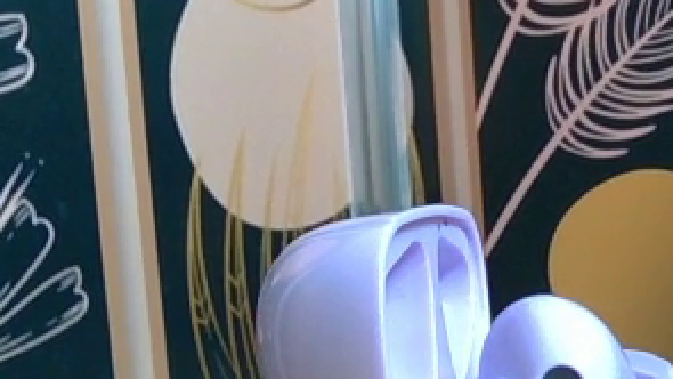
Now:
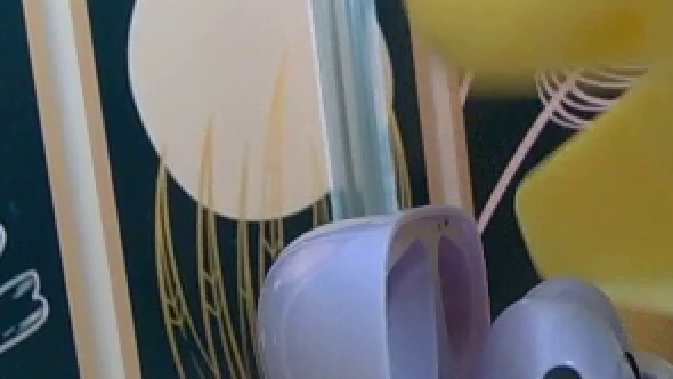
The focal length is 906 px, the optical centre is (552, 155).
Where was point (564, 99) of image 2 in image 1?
[573, 127]
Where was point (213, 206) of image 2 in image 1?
[241, 214]
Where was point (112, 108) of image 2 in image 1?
[154, 120]
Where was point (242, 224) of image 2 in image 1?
[267, 233]
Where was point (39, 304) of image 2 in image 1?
[80, 298]
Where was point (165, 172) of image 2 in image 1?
[199, 181]
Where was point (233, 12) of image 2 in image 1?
[268, 34]
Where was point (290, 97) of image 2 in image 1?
[317, 115]
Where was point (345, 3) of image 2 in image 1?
[372, 29]
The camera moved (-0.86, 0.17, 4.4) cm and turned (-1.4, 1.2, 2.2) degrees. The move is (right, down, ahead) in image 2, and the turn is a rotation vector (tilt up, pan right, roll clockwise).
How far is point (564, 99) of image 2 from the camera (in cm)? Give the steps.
Same point in image 1: (573, 127)
Lens distortion: small
With the camera's turn undone = (573, 127) rotated by (1.4, -1.2, -2.2) degrees = (553, 104)
Parallax in x = 553 - 564 = -11 px
Pixels from centre = 553 - 552 = 1 px
Depth = (focal length * move right - pixels from centre * move ahead) / parallax = (906 * (-0.86) - 1 * 4.4) / (-11) = (-779.16 - 4.4) / (-11) = -783.56 / (-11) = 71.2 cm
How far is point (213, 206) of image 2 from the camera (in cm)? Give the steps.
Same point in image 1: (241, 214)
Lens distortion: small
With the camera's turn undone = (241, 214) rotated by (1.4, -1.2, -2.2) degrees = (222, 204)
Parallax in x = 222 - 213 = 9 px, too small to triangulate
Depth: about 66.6 cm
